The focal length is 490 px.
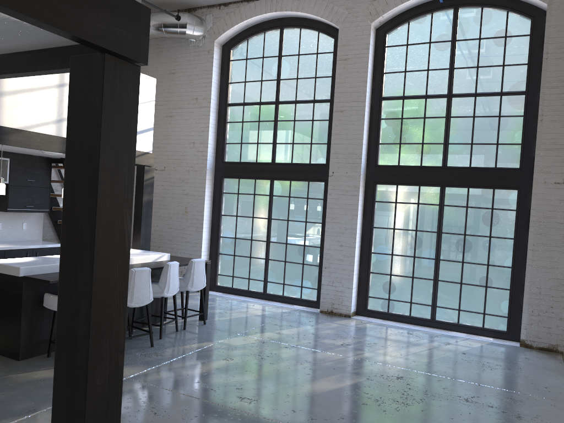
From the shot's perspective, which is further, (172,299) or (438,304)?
(172,299)

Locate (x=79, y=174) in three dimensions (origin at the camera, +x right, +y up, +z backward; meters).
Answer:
(-0.66, 0.14, -1.58)

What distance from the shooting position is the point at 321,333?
6816 millimetres

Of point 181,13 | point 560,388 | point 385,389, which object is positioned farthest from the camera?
point 181,13

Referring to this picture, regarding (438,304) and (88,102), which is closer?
(88,102)

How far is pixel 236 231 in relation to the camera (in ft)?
30.5

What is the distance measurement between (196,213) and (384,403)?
579cm

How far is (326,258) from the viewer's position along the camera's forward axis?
8129mm

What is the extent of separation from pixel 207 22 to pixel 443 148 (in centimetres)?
496

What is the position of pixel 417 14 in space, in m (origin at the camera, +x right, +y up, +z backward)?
(2.14, 3.23, -7.72)

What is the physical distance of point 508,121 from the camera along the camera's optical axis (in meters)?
7.18

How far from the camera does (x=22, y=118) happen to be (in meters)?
5.40

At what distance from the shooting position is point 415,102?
780cm

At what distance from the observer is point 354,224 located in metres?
7.90

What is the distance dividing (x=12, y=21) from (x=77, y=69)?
0.83 feet

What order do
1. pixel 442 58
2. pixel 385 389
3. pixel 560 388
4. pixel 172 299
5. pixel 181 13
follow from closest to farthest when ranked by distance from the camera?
pixel 385 389 → pixel 560 388 → pixel 442 58 → pixel 172 299 → pixel 181 13

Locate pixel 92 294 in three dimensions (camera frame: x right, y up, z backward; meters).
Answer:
(-0.60, -0.24, -1.56)

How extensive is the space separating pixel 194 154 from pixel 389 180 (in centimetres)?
376

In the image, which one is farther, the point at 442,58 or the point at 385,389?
the point at 442,58

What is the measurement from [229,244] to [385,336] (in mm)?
3681

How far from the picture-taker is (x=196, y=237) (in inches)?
367

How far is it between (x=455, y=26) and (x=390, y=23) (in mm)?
1009

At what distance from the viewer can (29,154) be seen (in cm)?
766
